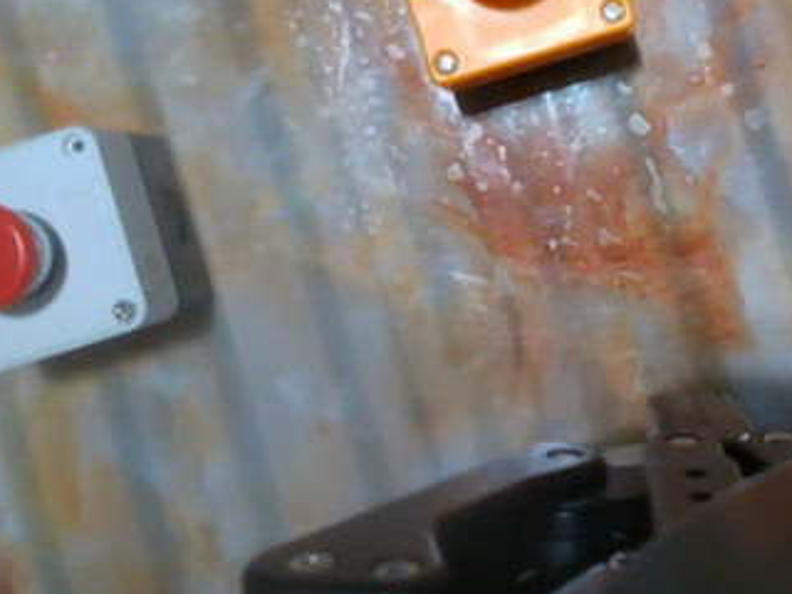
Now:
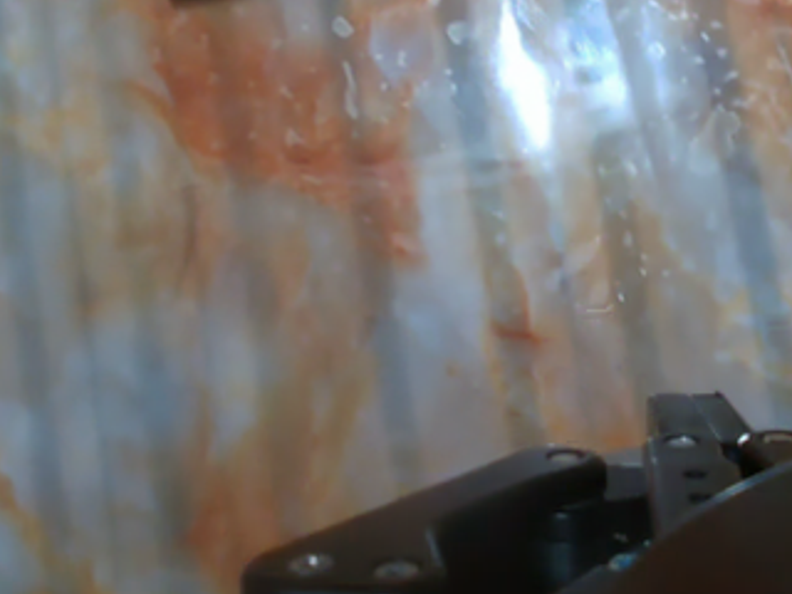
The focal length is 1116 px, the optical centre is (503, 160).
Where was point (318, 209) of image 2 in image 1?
[640, 302]
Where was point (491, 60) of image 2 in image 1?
out of view
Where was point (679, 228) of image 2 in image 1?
out of view
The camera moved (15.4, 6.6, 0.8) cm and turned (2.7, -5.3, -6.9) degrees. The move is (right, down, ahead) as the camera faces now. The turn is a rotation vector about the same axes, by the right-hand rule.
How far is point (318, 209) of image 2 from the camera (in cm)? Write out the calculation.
Same point in image 1: (640, 302)
Lens distortion: small
With the camera's turn undone = (640, 302) rotated by (-2.7, 5.3, 6.9) degrees = (726, 380)
Parallax in x = 726 - 318 = 408 px
Pixels from centre = 726 - 503 = 223 px
Depth = (focal length * move right - pixels from centre * move ahead) / parallax = (1116 * 15.4 - 223 * 0.8) / 408 = (17186.4 - 178.4) / 408 = 17008 / 408 = 41.7 cm
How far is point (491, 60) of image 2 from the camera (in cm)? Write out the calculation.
Same point in image 1: out of view, so can't triangulate
Estimated depth: about 41.0 cm
